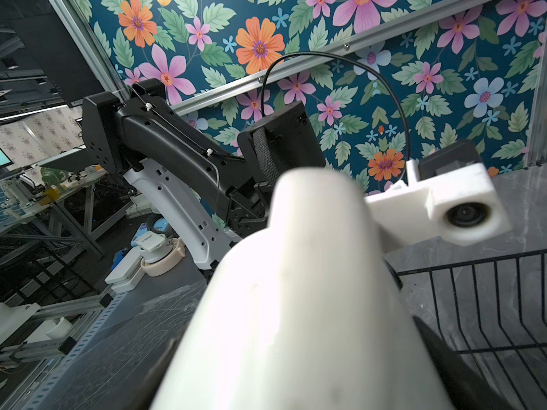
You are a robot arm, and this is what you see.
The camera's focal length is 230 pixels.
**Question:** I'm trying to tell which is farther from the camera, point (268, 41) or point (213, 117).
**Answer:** point (213, 117)

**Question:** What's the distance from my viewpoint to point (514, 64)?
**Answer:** 18.3 inches

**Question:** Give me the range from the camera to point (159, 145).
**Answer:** 11.3 inches

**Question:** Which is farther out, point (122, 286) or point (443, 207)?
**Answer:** point (122, 286)

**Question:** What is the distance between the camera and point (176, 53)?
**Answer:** 23.7 inches

